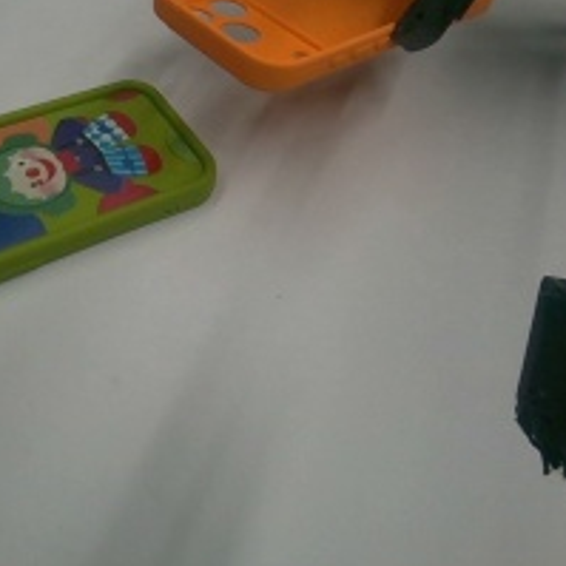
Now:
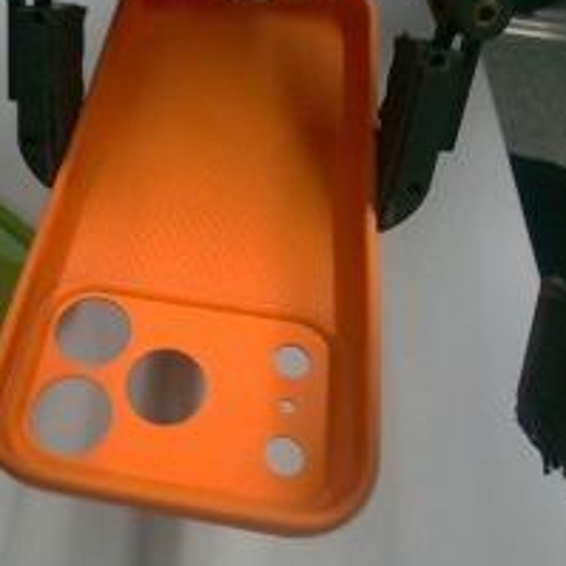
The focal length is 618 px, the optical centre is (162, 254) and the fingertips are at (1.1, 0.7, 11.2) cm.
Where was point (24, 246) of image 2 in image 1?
[188, 148]
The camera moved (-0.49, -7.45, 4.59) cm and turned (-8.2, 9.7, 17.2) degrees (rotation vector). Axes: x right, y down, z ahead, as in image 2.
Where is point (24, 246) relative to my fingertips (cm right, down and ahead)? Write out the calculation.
In image 1: (188, 148)
Lens distortion: small
With the camera's turn undone = (188, 148) rotated by (8.2, -9.7, -17.2) degrees = (35, 66)
Disparity in y = 66 - 246 = -180 px
Pixels from centre = 66 - 254 = -188 px
Depth = (focal length × move down - pixels from centre × move ahead) / disparity = (618 × (-7.45) - (-188) × 4.59) / (-180) = (-4604.1 - (-862.92)) / (-180) = -3741.18 / (-180) = 20.8 cm
Right of the camera = (x - centre x) × depth / focal length = (24 - 162) × 20.8 / 618 = -4.6 cm
Down from the camera = (y - centre y) × depth / focal length = (246 - 254) × 20.8 / 618 = -0.3 cm
Offset = (right, down, depth) - fingertips = (-4.6, -0.3, 20.8) - (1.1, 0.7, 11.2) = (-5.7, -1.0, 9.6) cm
Would closing now pinch that exact spot? no
